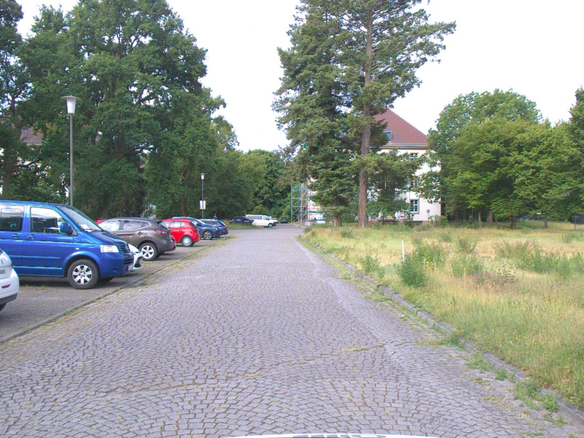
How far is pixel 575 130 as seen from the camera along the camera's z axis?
43.2 m

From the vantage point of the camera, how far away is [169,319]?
914cm

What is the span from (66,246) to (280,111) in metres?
42.2

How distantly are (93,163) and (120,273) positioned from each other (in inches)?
2032

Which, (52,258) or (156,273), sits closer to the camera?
(52,258)

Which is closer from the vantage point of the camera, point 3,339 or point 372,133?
point 3,339

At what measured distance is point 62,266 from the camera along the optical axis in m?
13.7

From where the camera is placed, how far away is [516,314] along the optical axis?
7.85m

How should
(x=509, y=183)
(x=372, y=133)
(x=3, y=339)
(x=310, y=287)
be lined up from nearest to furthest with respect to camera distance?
(x=3, y=339) → (x=310, y=287) → (x=372, y=133) → (x=509, y=183)

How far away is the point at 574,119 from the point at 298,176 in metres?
24.8

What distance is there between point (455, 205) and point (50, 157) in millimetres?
42256

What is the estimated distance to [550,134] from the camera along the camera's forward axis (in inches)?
2128

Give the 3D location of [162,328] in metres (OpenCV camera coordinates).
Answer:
(-1.84, 1.48, 8.43)

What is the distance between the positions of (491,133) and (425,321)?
5329cm

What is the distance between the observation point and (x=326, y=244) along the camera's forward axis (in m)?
32.0

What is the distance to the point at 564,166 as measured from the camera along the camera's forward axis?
162 ft

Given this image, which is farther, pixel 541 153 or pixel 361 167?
pixel 541 153

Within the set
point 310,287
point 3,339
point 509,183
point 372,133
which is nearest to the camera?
point 3,339

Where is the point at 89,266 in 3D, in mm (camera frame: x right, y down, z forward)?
(-4685, 1040, 13785)

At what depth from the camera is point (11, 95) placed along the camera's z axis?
50.0 meters

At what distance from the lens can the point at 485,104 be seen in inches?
3063

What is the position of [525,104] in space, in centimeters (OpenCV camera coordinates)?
(3019, -1415, 7523)

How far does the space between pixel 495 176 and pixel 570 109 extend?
559 inches
